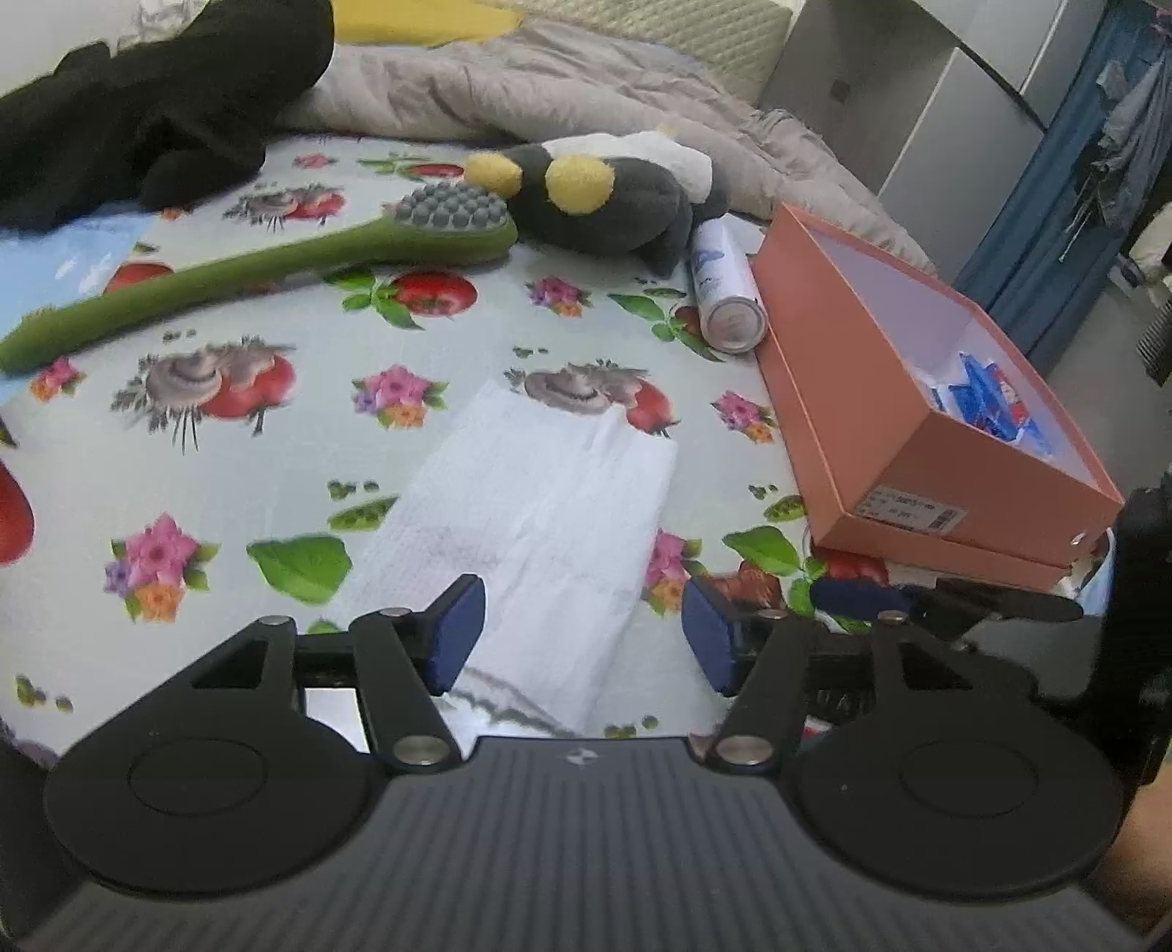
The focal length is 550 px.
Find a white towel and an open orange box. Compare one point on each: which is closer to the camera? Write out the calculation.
White towel: at (542, 512), depth ≈ 28.6 cm
Open orange box: at (915, 433), depth ≈ 25.8 cm
Depths: 25.8 < 28.6
Closer to the camera: open orange box
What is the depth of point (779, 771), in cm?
5.6
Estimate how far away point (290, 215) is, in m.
0.417
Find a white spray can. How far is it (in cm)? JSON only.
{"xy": [722, 290], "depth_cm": 44.0}
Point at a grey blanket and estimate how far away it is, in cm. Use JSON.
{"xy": [586, 88], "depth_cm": 66.3}
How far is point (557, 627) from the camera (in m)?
0.243
